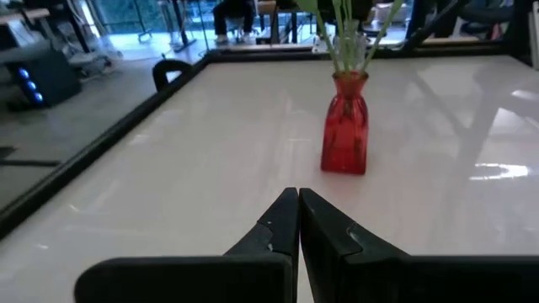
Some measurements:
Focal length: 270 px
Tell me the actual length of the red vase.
From one end to the other, the red vase is roughly 109 mm.

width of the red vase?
To fit around the red vase, the fingers should spread 44 mm.

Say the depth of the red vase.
Relative to the camera, the red vase sits at a depth of 293 mm.

